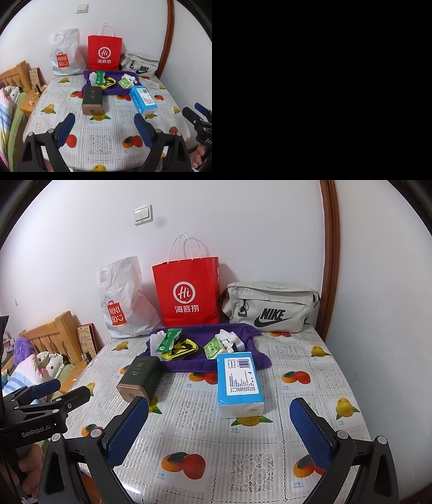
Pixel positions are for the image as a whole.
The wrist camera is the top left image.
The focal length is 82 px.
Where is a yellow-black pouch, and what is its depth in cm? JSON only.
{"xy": [109, 83], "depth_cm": 45.4}
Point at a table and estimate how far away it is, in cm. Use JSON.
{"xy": [106, 139], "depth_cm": 25.9}
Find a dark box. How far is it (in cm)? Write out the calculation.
Location: (92, 100)
Opposite edges: (82, 101), (102, 100)
Size in pixels = sqrt((102 - 82)^2 + (101 - 100)^2) = 20 px
True size ≈ 7.7 cm
Depth = focal length * true size / size in pixels = 82 * 7.7 / 20 = 31.6 cm
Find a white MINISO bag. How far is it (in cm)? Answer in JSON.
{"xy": [64, 55], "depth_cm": 41.8}
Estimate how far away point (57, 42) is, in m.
0.36
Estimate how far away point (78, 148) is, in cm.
21.9
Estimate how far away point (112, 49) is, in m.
0.50
